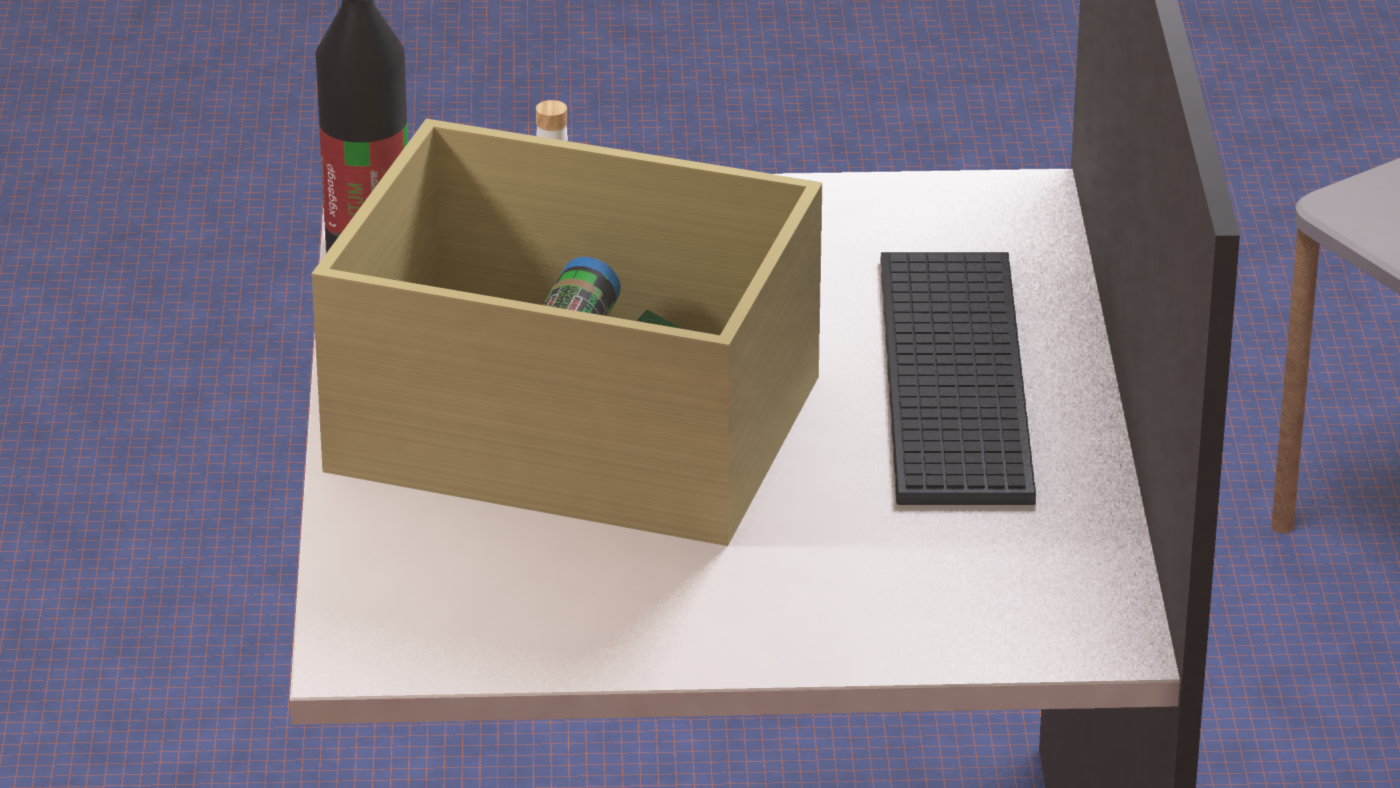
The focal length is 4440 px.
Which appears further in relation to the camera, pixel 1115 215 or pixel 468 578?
pixel 1115 215

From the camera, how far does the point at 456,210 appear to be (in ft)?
14.228

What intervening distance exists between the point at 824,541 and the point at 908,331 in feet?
1.138

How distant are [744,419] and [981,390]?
312mm

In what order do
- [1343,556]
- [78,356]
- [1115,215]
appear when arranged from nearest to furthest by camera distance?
[1115,215], [1343,556], [78,356]

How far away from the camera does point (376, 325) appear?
407.5 centimetres

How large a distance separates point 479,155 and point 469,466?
341 mm

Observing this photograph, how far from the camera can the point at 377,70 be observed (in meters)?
4.357

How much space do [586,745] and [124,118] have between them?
1.606 m

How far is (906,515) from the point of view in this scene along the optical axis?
4.128m

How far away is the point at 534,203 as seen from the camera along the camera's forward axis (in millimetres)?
4304

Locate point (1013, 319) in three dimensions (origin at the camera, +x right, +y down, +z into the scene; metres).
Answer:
(0.310, -0.074, 4.388)

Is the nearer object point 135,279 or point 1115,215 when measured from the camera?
point 1115,215

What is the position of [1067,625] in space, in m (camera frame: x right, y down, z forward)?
(0.330, 0.208, 3.984)

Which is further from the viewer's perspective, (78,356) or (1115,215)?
(78,356)

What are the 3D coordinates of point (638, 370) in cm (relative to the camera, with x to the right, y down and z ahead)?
(-5.6, -2.1, 401.1)

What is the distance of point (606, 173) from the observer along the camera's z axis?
4260 mm

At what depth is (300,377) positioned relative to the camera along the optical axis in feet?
18.871

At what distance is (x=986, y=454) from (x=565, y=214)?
47.6 centimetres

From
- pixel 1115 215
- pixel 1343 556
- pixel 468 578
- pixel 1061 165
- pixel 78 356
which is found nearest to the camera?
pixel 468 578

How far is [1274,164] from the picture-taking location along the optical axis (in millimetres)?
6214

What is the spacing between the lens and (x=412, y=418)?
4.119 meters

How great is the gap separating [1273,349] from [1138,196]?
1.717m
